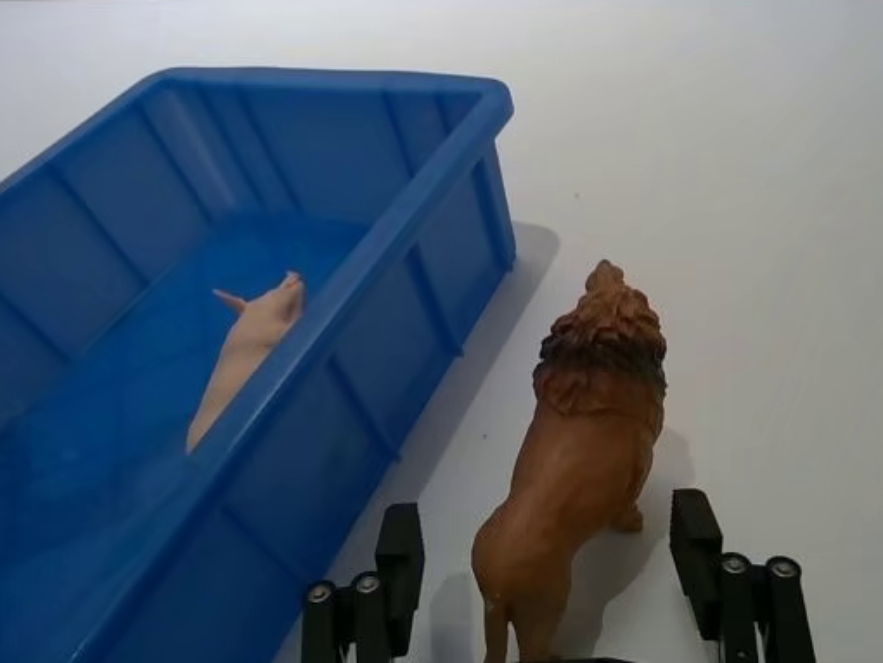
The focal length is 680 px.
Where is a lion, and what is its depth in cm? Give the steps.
Location: (586, 457)
Edge pixels: (518, 650), (641, 293)
Size in pixels = √((641 - 518)² + (650 - 293)²) = 378 px
True size ≈ 8.9 cm
Depth = focal length · true size / size in pixels = 680 · 8.9 / 378 = 16.0 cm
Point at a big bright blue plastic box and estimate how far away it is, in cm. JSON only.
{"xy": [142, 570], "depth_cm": 13.7}
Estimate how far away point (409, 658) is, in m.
0.19
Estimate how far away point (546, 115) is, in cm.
36.2
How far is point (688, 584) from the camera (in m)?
0.15
